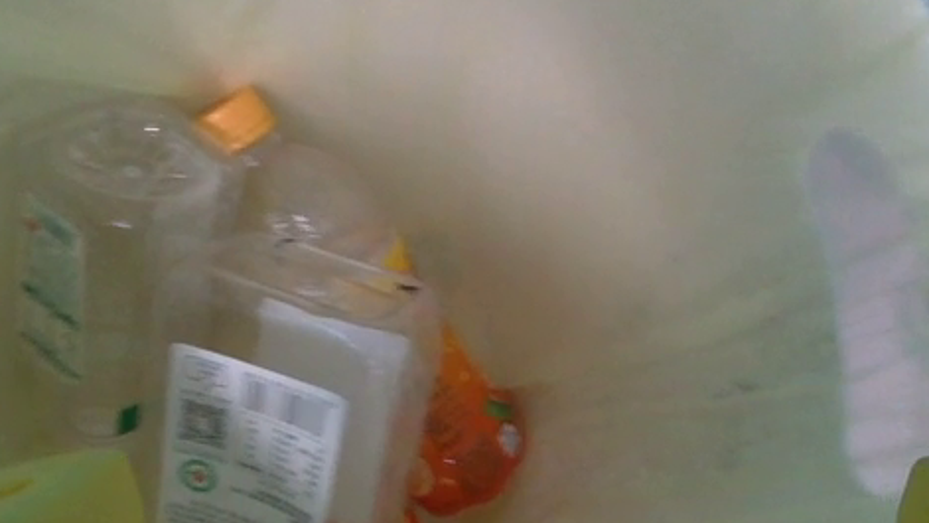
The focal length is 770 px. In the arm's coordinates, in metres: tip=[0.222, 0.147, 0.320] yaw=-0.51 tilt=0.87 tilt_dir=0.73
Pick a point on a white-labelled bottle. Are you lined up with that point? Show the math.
White-labelled bottle: pixel (263, 478)
Going straight down, the gripper lands at: (333, 483)
Error right in the picture ≈ -0.022 m
Error up in the picture ≈ 0.002 m
Picture right, in the arm's axes = (cos(yaw), sin(yaw)) = (cos(-0.51), sin(-0.51)) = (0.873, -0.488)
Picture up, in the arm's axes = (-sin(yaw), cos(yaw)) = (0.488, 0.873)
Move = error right × picture right + error up × picture up = -0.022 × (0.873, -0.488) + 0.002 × (0.488, 0.873) = (-0.018, 0.012) m
Goal = tip + move = (0.222, 0.147) + (-0.018, 0.012) = (0.204, 0.159) m
Distance to move = √((-0.018)² + 0.012²) = 0.022 m
Lined up (within 0.02 m)? 0.022 ≥ 0.02, so no
